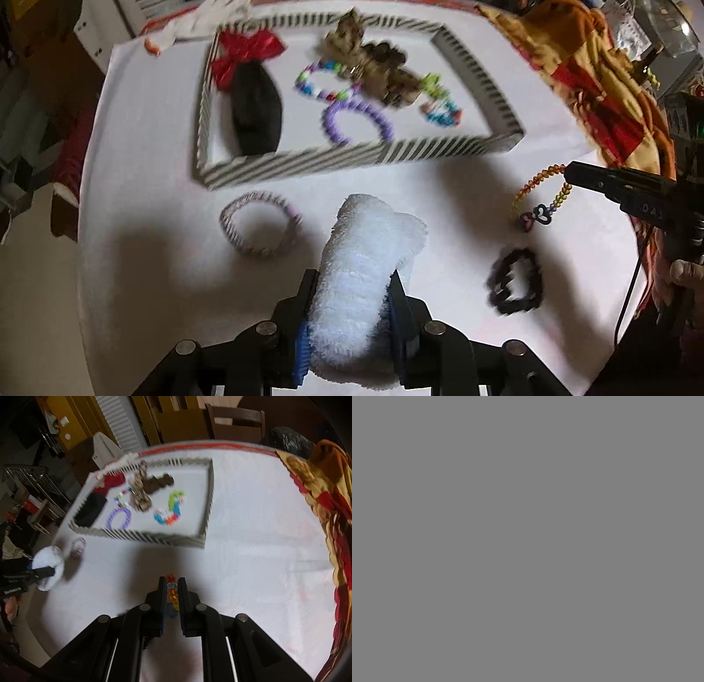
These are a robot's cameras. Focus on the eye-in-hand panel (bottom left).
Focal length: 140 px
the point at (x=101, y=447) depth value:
27.8 inches.
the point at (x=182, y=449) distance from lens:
15.6 inches.
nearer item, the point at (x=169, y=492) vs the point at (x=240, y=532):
The point at (x=240, y=532).
